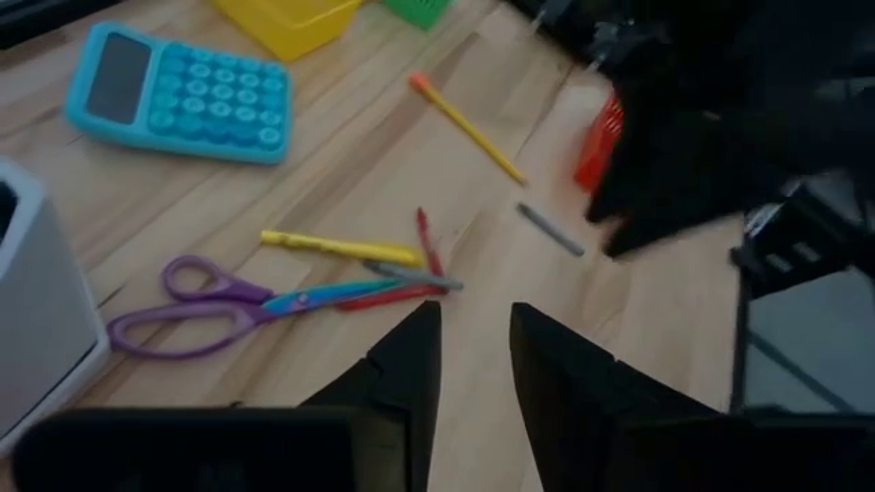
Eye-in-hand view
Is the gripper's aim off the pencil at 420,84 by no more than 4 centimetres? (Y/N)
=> N
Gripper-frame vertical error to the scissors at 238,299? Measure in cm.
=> 8.7 centimetres down
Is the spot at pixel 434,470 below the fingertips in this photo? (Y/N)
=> Y
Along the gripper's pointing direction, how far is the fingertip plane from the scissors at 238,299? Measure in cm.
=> about 19.1 centimetres
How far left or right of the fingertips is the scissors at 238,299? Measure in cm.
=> 15.7 centimetres left
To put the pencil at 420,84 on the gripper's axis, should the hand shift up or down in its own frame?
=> up
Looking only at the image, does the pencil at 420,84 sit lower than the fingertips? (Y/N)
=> N
